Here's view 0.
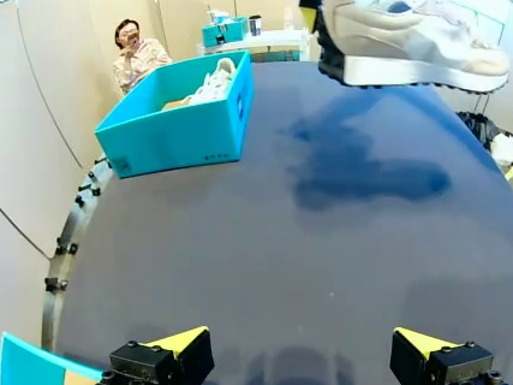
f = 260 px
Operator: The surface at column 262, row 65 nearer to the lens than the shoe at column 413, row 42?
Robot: no
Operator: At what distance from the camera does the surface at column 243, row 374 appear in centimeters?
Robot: 24.6
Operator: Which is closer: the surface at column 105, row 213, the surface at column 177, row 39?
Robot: surface at column 105, row 213
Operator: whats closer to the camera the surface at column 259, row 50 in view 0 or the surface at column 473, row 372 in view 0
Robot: surface at column 473, row 372 in view 0
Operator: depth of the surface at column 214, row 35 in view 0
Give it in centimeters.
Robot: 157.6
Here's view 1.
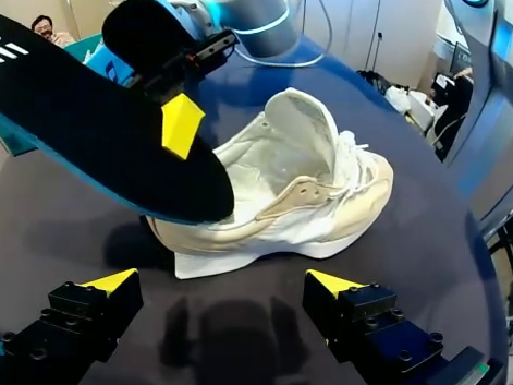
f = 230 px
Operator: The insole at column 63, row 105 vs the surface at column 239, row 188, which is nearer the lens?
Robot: insole at column 63, row 105
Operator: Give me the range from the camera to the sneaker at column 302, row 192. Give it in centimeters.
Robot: 16.4
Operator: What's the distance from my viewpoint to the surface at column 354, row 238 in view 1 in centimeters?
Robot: 23.9
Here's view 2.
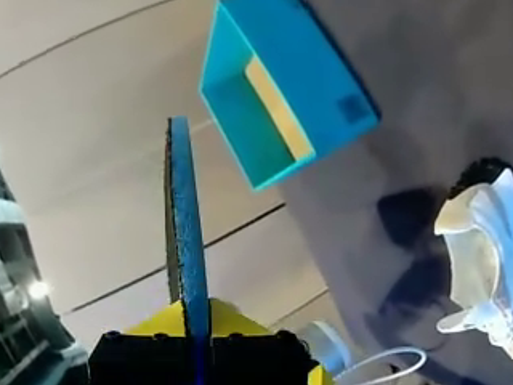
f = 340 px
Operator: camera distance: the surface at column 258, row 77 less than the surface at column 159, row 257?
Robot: yes
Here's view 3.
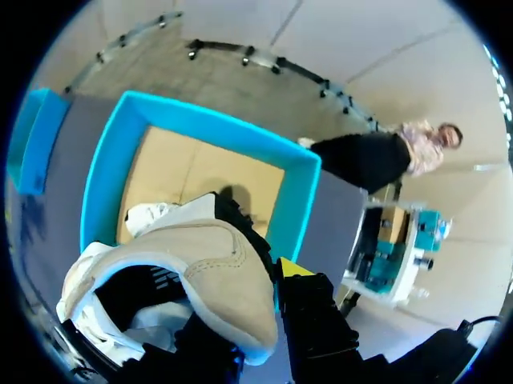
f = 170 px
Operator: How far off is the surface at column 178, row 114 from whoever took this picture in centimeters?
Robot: 23.4
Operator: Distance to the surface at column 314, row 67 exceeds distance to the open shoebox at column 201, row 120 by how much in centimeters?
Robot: 96.6
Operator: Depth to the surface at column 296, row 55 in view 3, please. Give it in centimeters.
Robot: 110.9
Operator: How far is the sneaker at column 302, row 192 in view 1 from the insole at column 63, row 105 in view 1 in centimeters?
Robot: 15.4
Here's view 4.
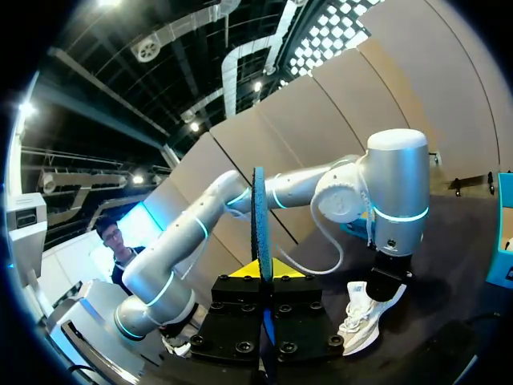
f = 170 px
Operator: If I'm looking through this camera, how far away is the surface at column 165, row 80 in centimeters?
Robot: 330.7
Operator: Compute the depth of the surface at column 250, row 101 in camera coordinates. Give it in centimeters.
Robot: 589.5
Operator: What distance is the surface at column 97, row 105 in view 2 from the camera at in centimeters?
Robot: 172.9
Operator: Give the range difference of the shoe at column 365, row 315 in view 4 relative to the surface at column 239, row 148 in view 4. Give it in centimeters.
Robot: -142.7
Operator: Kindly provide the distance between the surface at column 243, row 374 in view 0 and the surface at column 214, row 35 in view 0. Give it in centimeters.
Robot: 192.4
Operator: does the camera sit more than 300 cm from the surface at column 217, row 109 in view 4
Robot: yes
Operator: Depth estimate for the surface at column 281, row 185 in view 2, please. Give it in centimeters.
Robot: 106.1
